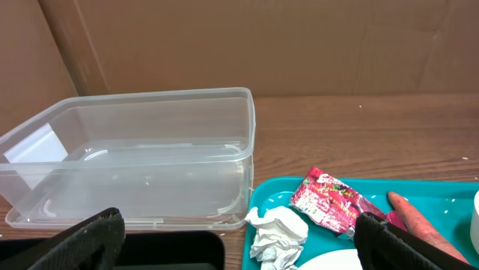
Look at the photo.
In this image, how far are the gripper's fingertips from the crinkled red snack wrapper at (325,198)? It measures 226 mm.
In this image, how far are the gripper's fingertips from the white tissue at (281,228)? It measures 167 mm.
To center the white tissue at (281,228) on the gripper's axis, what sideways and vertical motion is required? In the end effector's frame, pointing the fingers straight at the white tissue at (281,228) calls for a shift of 43 mm to the right and 120 mm down.
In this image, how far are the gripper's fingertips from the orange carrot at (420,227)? It measures 249 mm.
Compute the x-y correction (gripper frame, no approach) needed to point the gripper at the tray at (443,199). To line the gripper up with the tray at (443,199) in its own frame, it should move 256 mm to the right and 132 mm down.
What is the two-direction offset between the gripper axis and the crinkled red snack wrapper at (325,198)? Shift 103 mm to the right and 124 mm down.
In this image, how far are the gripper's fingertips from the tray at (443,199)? It measures 332 mm.
